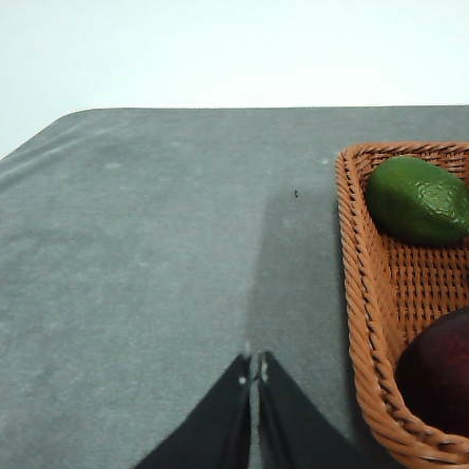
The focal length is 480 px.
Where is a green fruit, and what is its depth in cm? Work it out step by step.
Pixel: (419, 204)
Edges: (406, 241), (437, 167)
Span in the image = √((437 - 406)² + (241 - 167)²) = 80 px
Actual span ≈ 5.7 cm
Distance = focal length × actual span / span in the image = 480 × 5.7 / 80 = 34.2 cm
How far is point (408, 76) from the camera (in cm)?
67.2
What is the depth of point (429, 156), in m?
0.39
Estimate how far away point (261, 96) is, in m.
0.71
